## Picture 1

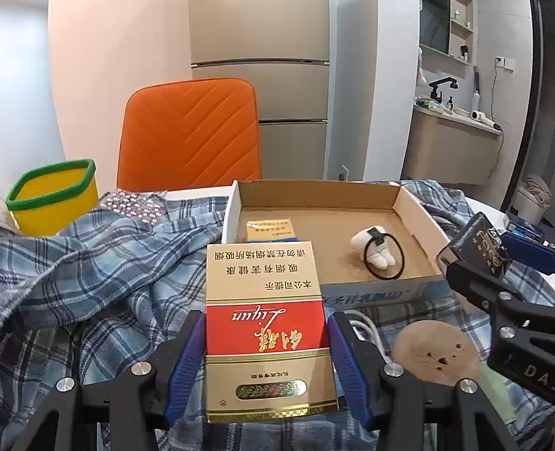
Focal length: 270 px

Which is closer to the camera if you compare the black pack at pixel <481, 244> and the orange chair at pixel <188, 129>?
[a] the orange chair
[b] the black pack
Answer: b
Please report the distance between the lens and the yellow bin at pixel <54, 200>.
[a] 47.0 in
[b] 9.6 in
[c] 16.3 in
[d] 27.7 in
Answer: b
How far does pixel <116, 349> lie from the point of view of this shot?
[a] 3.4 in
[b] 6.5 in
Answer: b
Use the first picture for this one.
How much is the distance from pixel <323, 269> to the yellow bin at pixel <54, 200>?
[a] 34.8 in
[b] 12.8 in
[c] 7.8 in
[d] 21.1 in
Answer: b
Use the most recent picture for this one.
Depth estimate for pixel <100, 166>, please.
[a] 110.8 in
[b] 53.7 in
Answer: b
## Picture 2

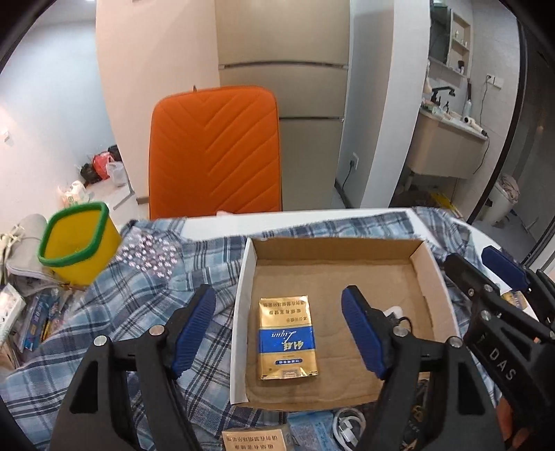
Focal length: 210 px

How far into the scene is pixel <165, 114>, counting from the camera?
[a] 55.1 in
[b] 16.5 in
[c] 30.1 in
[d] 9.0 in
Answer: b
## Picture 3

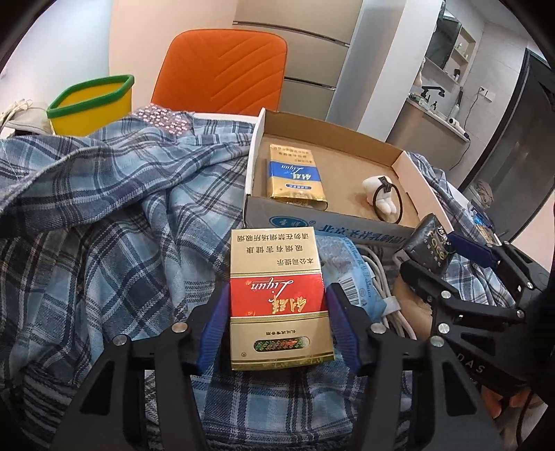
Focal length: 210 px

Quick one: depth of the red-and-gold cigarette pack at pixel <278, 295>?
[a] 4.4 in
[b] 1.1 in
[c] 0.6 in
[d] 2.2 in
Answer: a
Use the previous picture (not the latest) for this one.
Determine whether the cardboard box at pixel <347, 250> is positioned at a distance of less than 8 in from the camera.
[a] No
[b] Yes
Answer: a
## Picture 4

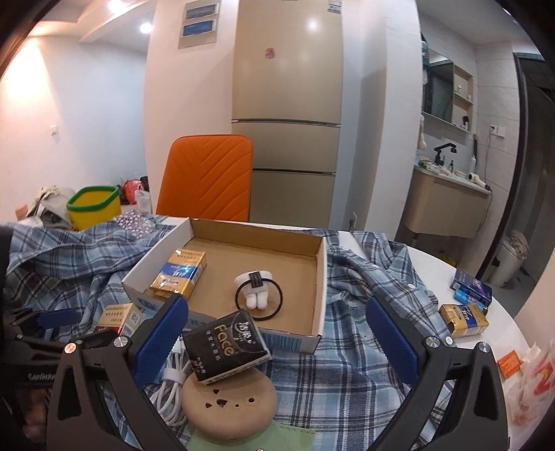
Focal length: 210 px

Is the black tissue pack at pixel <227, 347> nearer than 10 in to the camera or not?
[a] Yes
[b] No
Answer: a
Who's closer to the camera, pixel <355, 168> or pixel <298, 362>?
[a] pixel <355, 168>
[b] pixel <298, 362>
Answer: b
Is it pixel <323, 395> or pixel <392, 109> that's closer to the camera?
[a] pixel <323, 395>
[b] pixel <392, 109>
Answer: a
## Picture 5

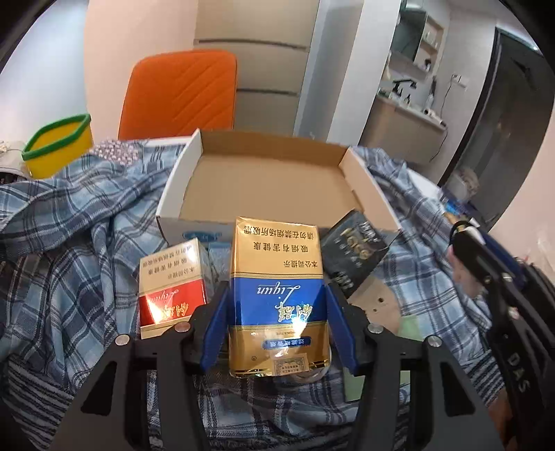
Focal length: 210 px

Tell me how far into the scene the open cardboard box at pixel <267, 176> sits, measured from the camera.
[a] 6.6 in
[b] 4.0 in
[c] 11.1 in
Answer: c
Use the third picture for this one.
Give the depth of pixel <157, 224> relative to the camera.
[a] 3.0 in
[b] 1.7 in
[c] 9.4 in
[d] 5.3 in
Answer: d
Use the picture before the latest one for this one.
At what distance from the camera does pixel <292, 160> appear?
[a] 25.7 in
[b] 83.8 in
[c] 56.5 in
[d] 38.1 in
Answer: d
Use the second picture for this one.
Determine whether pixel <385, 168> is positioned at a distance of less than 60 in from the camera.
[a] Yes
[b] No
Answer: a
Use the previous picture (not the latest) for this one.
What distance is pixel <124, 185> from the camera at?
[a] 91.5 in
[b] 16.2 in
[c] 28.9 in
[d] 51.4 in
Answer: a
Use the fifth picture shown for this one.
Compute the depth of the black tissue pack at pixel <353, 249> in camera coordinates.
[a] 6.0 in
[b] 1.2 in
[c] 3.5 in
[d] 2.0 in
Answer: a
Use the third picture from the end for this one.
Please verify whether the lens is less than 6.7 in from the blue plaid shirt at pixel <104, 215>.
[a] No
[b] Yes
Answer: b
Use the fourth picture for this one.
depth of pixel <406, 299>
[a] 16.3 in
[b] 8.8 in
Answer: b
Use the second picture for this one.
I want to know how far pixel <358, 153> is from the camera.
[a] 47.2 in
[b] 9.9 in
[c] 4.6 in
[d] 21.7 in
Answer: a
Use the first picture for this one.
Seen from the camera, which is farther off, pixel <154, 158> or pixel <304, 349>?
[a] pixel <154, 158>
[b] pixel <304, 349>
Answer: a
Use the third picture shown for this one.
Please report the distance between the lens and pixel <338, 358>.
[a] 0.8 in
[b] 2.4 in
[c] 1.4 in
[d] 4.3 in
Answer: d
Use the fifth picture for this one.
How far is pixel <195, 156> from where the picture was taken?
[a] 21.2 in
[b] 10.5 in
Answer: b
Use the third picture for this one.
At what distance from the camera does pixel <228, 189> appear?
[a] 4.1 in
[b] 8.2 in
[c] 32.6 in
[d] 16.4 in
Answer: b
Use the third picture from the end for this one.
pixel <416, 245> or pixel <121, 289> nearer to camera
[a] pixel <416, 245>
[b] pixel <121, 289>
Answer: b
